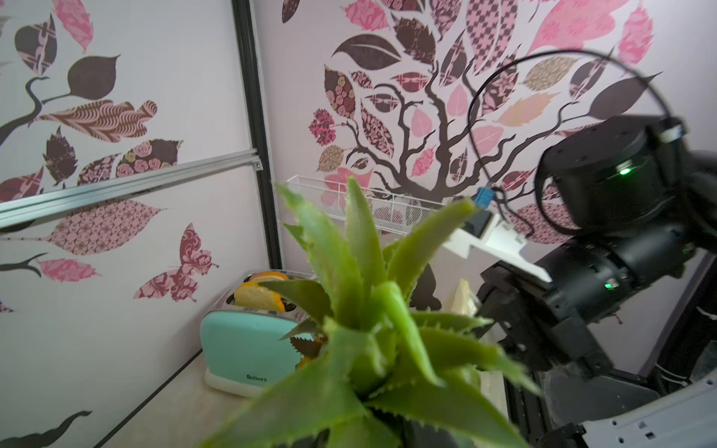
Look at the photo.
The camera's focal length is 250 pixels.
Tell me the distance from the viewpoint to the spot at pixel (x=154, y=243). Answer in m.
0.535 m
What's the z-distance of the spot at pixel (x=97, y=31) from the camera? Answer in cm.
40.8 cm
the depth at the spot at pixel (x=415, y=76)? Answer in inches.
21.2 in
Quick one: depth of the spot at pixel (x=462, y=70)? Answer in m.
0.504 m
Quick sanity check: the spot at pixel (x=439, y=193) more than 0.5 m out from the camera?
yes
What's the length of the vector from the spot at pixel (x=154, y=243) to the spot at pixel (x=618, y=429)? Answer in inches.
32.5 in
